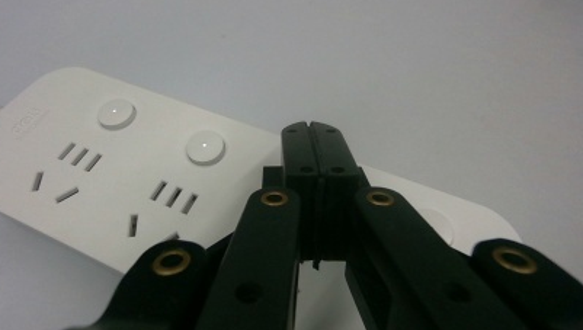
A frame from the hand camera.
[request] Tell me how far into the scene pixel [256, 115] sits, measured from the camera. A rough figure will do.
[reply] Around 17 cm.
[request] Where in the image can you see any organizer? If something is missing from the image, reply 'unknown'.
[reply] unknown
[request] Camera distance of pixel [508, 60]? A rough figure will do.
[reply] Around 19 cm.
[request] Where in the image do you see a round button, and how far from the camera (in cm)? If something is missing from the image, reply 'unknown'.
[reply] [205, 149], 12 cm
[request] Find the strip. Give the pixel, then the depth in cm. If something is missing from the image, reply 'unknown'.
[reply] [87, 170], 12 cm
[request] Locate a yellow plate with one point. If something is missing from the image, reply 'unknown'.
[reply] unknown
